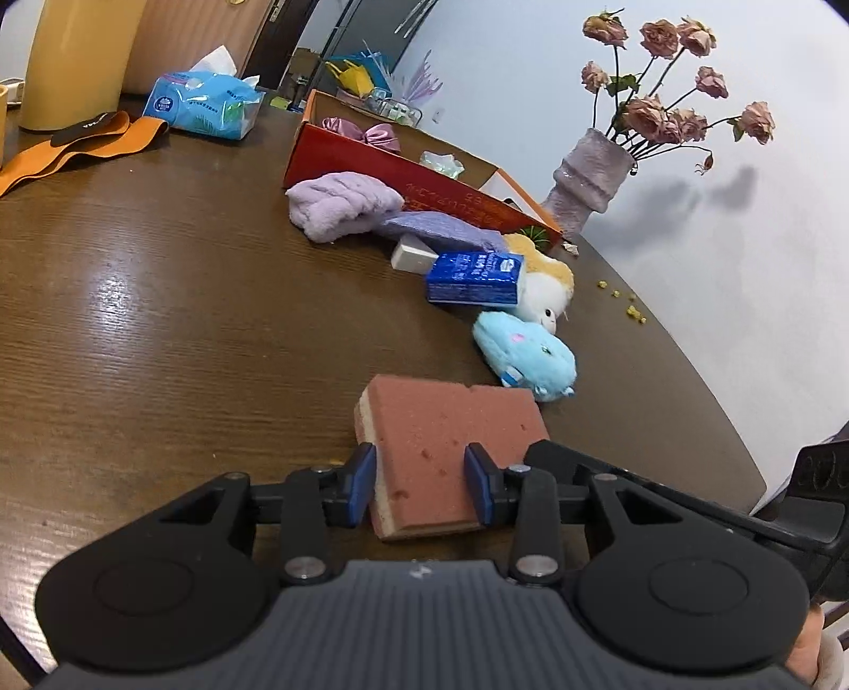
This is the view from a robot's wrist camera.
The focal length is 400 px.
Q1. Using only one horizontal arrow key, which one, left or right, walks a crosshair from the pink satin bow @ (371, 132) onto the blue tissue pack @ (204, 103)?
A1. left

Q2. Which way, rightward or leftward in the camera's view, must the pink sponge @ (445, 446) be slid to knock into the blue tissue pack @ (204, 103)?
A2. leftward

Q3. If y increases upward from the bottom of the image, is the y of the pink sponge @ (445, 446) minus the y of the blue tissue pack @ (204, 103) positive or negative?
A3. negative

